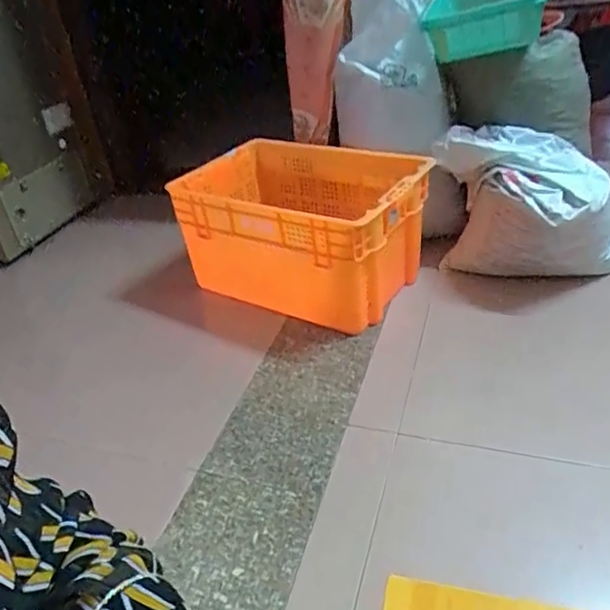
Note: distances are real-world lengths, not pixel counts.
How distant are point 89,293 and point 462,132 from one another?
51.10 inches

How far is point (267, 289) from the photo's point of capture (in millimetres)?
1474

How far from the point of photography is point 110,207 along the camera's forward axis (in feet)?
6.510

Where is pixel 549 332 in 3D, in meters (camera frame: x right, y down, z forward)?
(0.695, 0.077, 1.588)

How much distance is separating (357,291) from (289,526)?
53.7cm

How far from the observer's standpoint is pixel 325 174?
1.651 meters

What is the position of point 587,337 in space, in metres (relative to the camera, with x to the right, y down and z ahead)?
(0.779, 0.089, 1.540)

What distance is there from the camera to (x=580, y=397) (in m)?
1.715

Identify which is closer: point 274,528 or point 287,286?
point 274,528

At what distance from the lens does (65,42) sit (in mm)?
1779

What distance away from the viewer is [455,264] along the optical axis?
5.719 feet

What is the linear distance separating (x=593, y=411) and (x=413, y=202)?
883mm

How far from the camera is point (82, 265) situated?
1936 millimetres

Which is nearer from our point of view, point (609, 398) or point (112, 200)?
point (609, 398)

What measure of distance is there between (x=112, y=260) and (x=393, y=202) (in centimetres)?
109.9

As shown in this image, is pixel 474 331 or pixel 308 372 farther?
pixel 474 331

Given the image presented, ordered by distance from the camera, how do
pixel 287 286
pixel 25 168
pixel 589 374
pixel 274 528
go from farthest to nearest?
1. pixel 25 168
2. pixel 589 374
3. pixel 287 286
4. pixel 274 528

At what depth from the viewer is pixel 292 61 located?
152.6 cm

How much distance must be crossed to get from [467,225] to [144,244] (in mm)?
1044

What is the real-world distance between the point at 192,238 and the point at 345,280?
0.478 m

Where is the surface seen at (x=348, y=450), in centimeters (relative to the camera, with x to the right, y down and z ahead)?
(8.9, 30.1, 115.4)

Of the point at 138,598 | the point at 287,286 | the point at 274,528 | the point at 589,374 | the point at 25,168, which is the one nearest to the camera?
the point at 138,598

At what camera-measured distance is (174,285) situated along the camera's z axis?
1.762 meters
